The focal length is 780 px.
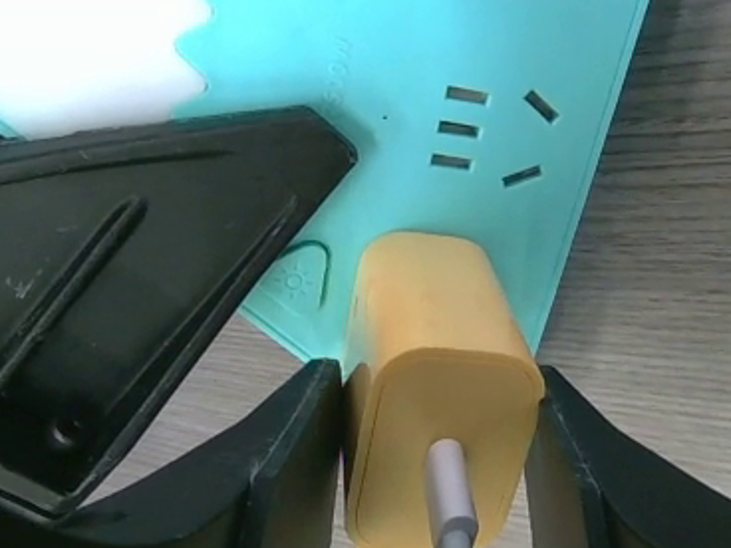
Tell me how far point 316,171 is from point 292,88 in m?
0.01

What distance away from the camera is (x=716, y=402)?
16.5 cm

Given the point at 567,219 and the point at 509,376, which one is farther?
the point at 567,219

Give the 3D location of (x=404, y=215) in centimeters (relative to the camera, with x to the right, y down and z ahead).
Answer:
(0.7, -1.1, 14.5)

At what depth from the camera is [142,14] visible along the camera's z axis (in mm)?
126

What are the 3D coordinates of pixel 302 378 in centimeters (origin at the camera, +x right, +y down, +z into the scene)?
(-1.0, 1.8, 13.4)

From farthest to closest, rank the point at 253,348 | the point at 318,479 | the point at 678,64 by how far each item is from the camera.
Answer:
the point at 253,348
the point at 678,64
the point at 318,479

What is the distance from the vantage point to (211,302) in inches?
5.52

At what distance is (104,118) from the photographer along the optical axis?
0.436 feet

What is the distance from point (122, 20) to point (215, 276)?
4.4 centimetres

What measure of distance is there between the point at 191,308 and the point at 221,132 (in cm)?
3.2

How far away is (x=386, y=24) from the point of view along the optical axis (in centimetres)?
12.9

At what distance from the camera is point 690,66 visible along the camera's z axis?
151 millimetres

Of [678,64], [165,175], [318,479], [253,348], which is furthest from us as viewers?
[253,348]

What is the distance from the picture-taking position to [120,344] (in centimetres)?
14.2

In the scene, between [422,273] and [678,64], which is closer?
[422,273]

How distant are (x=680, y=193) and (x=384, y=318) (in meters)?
0.08

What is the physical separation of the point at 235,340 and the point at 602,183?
134mm

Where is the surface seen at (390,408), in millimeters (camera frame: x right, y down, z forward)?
(4, 20, 115)

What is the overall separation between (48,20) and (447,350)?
0.261 ft

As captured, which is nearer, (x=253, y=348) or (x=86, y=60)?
(x=86, y=60)

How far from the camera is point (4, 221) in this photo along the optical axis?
13.1cm

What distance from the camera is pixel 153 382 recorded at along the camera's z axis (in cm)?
14.3
